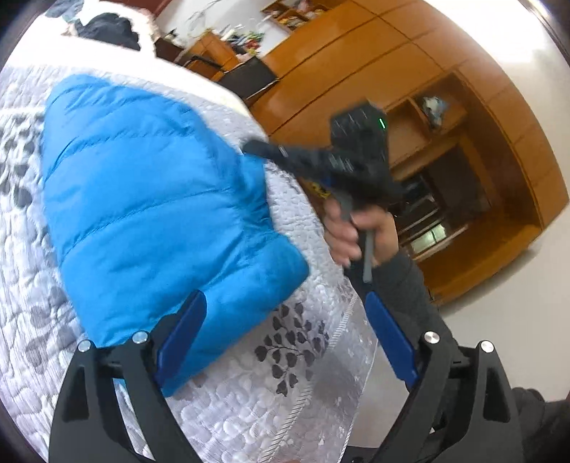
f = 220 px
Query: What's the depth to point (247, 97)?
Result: Roughly 1474 mm from the viewpoint.
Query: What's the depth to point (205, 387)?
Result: Roughly 173 mm from the viewpoint.
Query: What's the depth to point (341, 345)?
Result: Roughly 400 mm from the viewpoint.
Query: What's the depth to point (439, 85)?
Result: Roughly 1023 mm from the viewpoint.
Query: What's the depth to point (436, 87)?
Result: Roughly 1046 mm from the viewpoint.
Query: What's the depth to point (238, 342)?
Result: Roughly 239 mm from the viewpoint.
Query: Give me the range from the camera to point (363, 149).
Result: Roughly 216 mm.
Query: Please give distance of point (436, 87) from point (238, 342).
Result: They're about 1825 mm apart.
